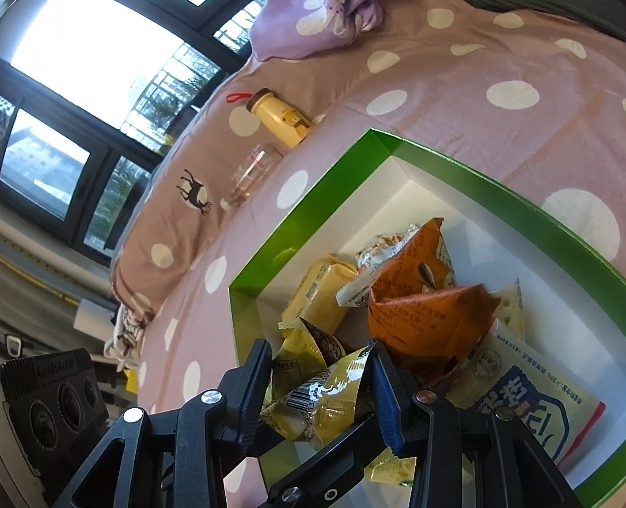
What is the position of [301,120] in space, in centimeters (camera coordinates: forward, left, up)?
(47.2, 2.3, 25.3)

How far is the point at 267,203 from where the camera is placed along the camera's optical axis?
44.5cm

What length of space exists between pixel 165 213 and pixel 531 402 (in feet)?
2.316

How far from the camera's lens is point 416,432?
0.202 ft

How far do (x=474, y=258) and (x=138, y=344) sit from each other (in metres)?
0.894

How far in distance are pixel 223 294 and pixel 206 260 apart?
0.472 ft

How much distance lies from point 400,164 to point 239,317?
199 millimetres

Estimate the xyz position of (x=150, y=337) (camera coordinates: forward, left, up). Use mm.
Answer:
(616, 440, -216)

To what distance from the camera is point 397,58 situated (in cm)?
41.3

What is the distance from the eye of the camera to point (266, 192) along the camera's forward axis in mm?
474

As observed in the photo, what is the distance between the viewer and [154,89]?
92.9 centimetres

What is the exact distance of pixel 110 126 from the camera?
869 mm

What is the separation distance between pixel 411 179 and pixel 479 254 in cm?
10.5

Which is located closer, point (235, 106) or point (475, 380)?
point (475, 380)

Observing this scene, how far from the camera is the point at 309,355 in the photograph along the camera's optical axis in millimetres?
109

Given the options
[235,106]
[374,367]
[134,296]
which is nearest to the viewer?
[374,367]

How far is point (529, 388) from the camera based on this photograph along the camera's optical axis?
8.5 centimetres

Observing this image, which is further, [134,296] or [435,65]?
[134,296]

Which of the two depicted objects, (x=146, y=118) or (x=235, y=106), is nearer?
(x=235, y=106)

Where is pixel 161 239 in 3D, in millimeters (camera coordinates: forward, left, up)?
(618, 383, 42)

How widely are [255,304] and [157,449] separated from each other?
20.5cm

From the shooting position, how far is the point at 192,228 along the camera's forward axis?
24.06 inches

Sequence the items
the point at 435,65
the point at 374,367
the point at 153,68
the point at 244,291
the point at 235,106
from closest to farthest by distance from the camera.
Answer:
1. the point at 374,367
2. the point at 244,291
3. the point at 435,65
4. the point at 235,106
5. the point at 153,68
